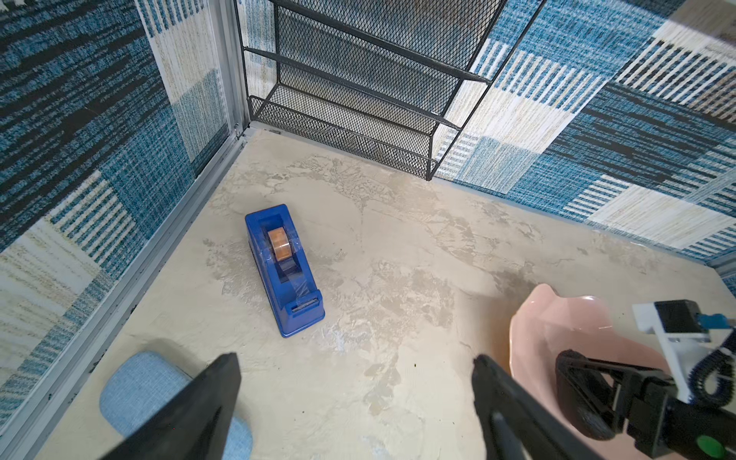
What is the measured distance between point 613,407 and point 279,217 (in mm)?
457

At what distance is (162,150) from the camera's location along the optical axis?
15.37 inches

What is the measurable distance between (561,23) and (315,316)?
0.54 meters

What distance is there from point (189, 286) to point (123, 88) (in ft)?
0.78

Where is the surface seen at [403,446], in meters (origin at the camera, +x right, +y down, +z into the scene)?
(0.055, 0.240, 0.296)

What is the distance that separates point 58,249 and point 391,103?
1.676ft

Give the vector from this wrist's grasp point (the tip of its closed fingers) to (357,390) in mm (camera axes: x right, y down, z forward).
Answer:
(3, 142, 223)

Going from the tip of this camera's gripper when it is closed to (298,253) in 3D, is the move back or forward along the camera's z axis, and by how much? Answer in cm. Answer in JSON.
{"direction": "forward", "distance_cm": 24.7}

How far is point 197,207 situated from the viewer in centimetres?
41.9

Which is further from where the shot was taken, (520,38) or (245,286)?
(520,38)

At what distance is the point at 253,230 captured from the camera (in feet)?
1.11

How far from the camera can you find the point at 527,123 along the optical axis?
0.50 meters

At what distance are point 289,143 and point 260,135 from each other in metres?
0.06

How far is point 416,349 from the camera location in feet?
1.18

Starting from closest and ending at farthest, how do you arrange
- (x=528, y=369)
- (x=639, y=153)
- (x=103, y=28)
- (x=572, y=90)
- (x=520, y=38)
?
(x=103, y=28)
(x=528, y=369)
(x=520, y=38)
(x=572, y=90)
(x=639, y=153)

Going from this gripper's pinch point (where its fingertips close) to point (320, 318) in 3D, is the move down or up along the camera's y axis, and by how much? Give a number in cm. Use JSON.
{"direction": "down", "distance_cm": 6.9}

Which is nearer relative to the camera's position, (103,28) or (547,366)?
(103,28)

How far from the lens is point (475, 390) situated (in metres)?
0.09

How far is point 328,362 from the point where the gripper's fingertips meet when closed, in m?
0.26

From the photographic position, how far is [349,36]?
0.44 metres

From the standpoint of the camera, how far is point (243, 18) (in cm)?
45.1

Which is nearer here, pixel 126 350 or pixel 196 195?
pixel 126 350

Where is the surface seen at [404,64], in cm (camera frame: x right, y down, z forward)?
(8.6, -26.3, 45.6)

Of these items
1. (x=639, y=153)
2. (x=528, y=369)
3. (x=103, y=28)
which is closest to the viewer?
(x=103, y=28)

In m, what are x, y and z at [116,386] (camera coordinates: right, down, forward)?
(-0.232, 0.149, 0.249)

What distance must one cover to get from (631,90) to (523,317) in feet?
1.33

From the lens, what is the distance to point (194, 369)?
29.4cm
